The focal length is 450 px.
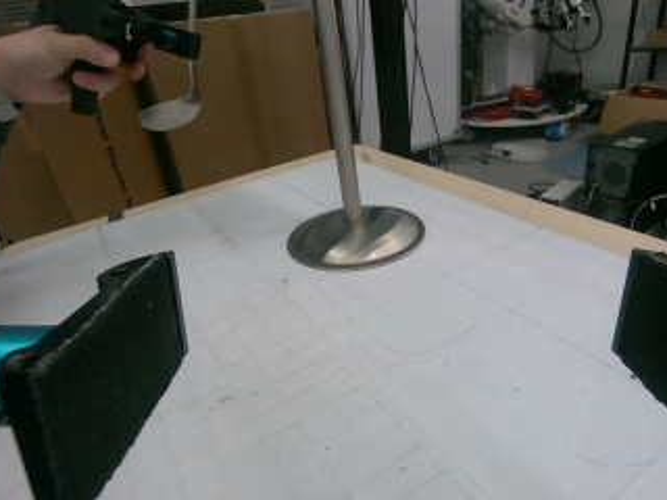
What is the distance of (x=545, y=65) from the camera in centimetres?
342.2

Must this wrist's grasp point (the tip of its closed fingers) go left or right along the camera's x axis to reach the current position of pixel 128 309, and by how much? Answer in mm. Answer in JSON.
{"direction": "left", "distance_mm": 46}

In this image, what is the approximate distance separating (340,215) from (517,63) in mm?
3204

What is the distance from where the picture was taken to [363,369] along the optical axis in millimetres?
308

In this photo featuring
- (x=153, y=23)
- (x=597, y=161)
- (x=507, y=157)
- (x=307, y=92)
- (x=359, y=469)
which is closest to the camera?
(x=359, y=469)

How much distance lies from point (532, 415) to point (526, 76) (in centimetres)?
351.8

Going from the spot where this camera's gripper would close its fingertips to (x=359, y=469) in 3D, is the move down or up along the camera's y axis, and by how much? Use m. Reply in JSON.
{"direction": "down", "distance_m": 0.111}

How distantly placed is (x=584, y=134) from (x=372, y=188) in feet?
9.349

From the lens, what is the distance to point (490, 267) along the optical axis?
39.7 cm

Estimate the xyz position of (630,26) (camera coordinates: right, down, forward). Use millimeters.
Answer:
(1926, -1453, 2841)

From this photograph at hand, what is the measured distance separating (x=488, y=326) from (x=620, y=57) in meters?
3.566

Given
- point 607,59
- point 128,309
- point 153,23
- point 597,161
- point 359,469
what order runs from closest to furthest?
point 128,309, point 359,469, point 153,23, point 597,161, point 607,59

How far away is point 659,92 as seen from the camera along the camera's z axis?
8.256 feet

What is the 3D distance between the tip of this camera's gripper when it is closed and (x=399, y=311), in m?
0.254

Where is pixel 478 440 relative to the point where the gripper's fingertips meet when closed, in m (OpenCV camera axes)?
(0.067, 0.098, 0.133)

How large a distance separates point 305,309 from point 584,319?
214 mm

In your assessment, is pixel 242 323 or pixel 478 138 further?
pixel 478 138

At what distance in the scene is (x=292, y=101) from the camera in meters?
2.039

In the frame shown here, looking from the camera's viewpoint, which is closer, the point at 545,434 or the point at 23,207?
the point at 545,434

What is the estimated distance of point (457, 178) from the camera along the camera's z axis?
602 mm

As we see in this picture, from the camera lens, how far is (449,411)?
26.6cm

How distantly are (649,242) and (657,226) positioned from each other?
4.698ft

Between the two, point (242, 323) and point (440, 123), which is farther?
point (440, 123)

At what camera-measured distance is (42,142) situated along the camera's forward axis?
1341 mm

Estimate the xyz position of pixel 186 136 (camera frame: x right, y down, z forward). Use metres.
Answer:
(-0.588, -0.457, 1.841)

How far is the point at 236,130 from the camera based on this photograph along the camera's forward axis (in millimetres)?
1939

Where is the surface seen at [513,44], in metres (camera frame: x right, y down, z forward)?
(1.251, -1.423, 3.078)
